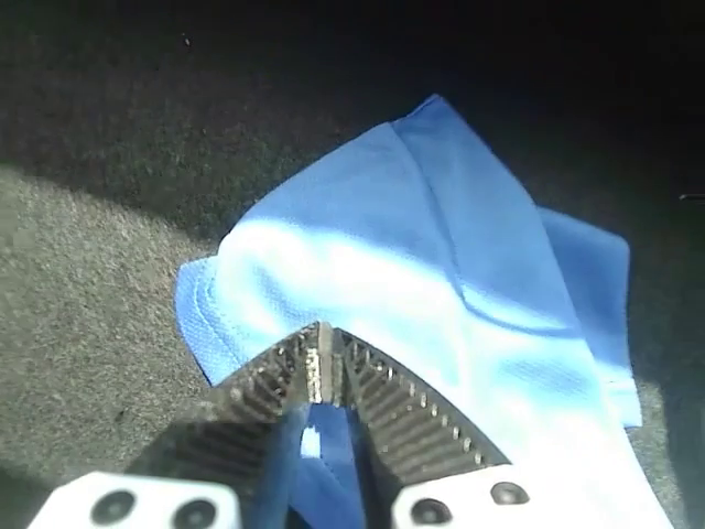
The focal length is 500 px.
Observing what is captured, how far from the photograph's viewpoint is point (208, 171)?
0.208 m

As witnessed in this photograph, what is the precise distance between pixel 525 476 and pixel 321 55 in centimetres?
18.8

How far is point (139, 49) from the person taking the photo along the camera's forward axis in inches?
8.31

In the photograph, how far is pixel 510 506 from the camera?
7.6 cm

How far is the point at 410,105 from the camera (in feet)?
0.713

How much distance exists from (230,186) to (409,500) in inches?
6.24

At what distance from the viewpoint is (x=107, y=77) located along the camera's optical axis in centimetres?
20.9

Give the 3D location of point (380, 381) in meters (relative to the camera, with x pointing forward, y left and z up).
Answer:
(0.111, -0.008, -0.028)

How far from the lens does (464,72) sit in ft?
0.721

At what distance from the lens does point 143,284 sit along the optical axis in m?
0.202

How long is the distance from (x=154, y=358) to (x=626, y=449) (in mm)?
189

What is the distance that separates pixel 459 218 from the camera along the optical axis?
0.650 feet

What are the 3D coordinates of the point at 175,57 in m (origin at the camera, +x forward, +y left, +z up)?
(0.212, 0.072, 0.084)

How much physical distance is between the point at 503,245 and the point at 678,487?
0.125 metres

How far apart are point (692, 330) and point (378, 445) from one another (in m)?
0.186

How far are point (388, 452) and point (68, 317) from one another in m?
0.162

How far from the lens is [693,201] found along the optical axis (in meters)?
0.218

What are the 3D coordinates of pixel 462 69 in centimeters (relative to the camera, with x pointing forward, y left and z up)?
(22.0, -5.1, 8.2)
